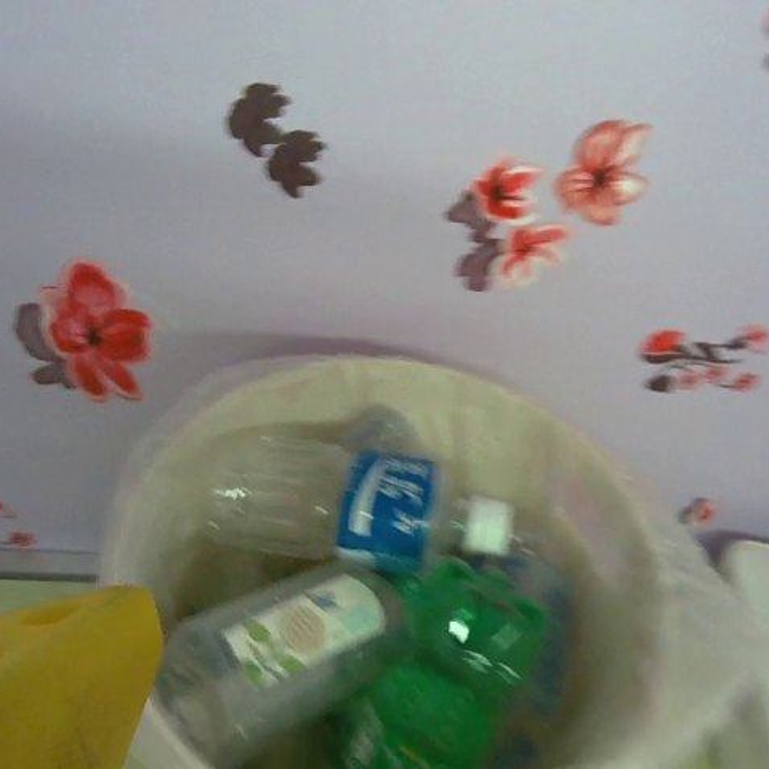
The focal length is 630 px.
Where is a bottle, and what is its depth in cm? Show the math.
Position in the image: (261, 664)
Endpoints: (248, 596), (320, 713)
Apparent span = sqrt((320 - 248)^2 + (713 - 596)^2) = 137 px
Actual span ≈ 6.1 cm
Depth = focal length * actual span / apparent span = 630 * 6.1 / 137 = 28.1 cm
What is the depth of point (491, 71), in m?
0.357
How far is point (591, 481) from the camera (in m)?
0.374
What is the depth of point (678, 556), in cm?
32.3
